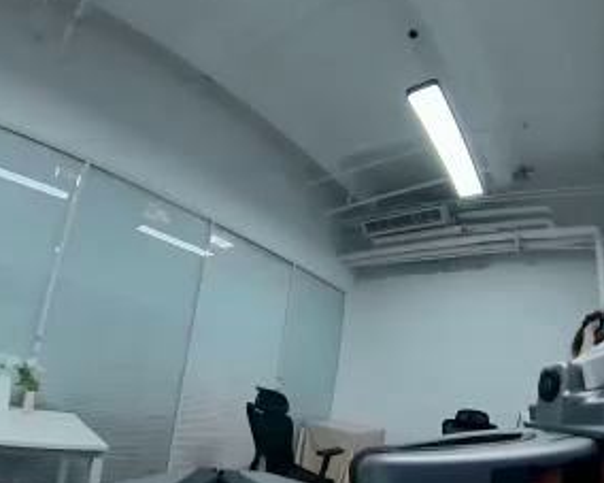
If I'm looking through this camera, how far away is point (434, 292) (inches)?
About 139.3 in.
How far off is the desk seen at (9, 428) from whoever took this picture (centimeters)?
Estimated at 77.3 cm.
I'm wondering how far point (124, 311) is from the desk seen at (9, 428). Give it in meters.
It comes to 1.018 m.
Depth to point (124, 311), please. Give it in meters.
Roughly 1.747 m.
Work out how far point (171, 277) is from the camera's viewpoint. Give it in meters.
It's 2.079 m away.
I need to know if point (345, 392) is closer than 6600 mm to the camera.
Yes.
